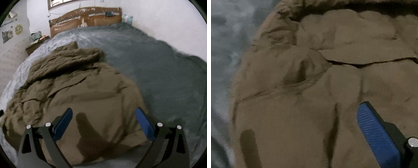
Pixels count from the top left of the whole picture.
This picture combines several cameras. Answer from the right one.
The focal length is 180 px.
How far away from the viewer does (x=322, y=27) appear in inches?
11.25

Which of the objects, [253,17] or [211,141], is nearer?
[211,141]

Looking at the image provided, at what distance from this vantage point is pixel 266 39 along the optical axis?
0.828 feet

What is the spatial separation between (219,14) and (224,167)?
30.2 cm

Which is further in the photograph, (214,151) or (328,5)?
(328,5)

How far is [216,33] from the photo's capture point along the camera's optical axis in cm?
30.2

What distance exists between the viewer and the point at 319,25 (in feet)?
0.946

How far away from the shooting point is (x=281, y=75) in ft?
0.700

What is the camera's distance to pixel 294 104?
0.191 m

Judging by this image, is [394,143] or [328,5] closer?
[394,143]

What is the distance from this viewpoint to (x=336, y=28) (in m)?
0.284

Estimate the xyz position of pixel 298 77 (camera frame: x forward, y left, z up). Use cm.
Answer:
(22.1, 1.9, 0.8)

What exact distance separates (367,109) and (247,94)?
0.474 ft

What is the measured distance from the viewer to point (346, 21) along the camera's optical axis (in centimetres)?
29.2

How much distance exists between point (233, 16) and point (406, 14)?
37.4 centimetres

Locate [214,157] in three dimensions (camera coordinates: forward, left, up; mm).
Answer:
(200, 125, -104)

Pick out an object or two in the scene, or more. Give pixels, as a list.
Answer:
- olive-brown padded coat [355, 57]

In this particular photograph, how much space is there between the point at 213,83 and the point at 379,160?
10.14 inches
